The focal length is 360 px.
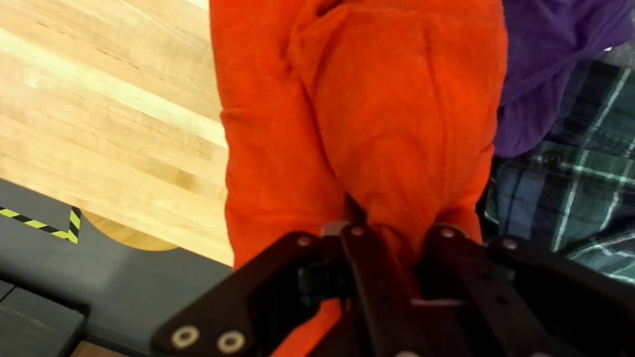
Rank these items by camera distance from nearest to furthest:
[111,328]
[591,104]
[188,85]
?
[591,104] < [188,85] < [111,328]

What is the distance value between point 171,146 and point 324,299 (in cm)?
35.1

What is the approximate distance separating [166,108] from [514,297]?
38.9 centimetres

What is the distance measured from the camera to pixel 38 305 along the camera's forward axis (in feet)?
6.461

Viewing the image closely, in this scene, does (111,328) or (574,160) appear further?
(111,328)

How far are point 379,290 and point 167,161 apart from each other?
1.296 ft

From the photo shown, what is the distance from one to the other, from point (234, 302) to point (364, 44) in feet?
0.323

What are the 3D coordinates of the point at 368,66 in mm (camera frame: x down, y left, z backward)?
(-41, -18, -132)

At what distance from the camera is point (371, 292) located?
3.48 inches

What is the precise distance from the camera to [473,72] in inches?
5.14

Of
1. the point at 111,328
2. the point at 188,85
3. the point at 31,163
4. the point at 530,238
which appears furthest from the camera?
the point at 111,328

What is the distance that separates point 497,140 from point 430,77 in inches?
7.80

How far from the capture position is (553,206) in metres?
0.299

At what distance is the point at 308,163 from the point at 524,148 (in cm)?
22.6

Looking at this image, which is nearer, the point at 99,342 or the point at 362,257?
the point at 362,257

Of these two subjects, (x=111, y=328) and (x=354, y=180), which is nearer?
(x=354, y=180)

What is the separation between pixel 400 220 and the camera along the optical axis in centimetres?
12.8

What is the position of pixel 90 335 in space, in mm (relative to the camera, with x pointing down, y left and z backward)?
(989, 1431, -2286)

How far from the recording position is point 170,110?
1.302 feet

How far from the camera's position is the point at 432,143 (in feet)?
0.422

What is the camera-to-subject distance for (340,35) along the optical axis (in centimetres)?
13.6

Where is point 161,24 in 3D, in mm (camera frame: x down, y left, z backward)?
(-149, 151, -351)

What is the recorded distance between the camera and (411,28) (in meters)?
0.129
